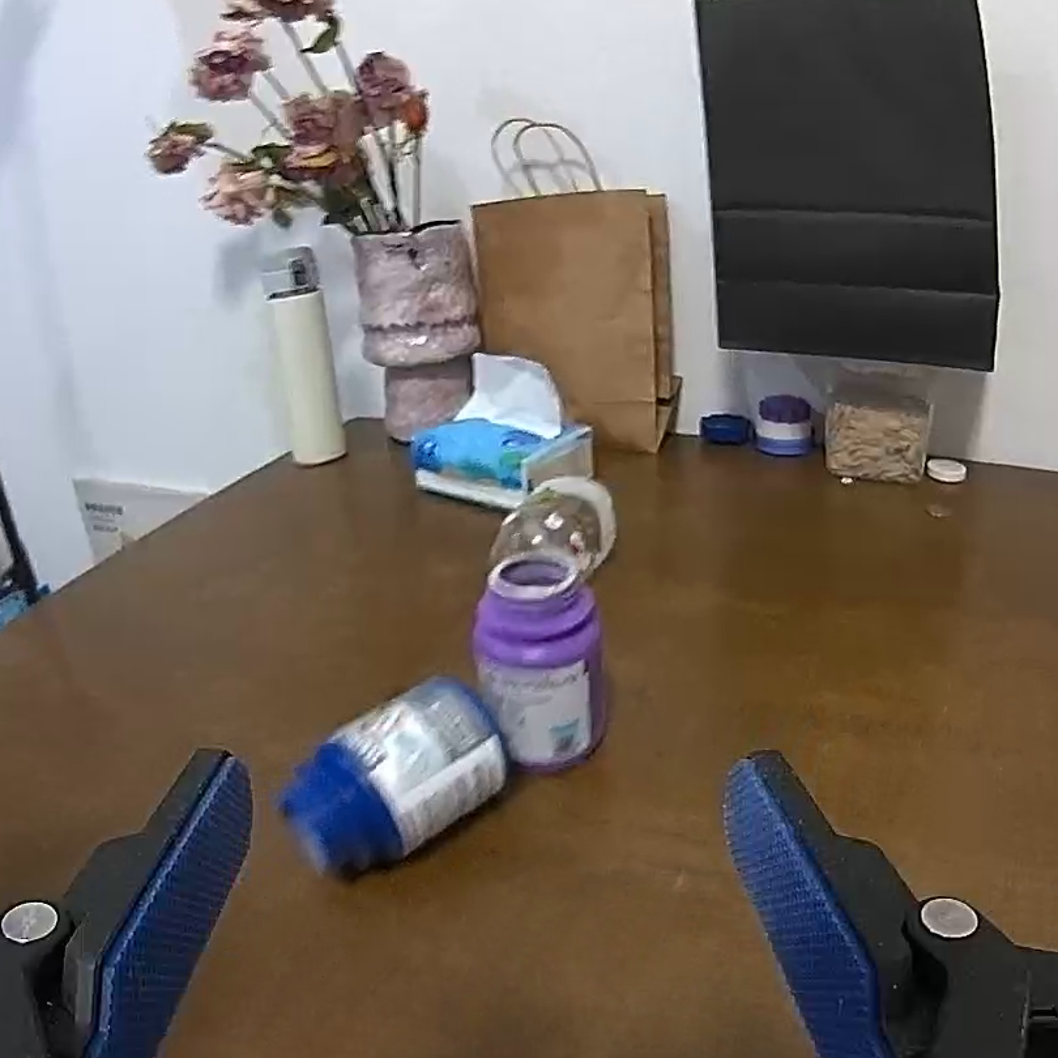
Estimate the purple jar at 534,626's real width, not how big it looks in the image.
2.3 inches

How much does the purple jar at 534,626 measure along its longest side?
4.2 inches

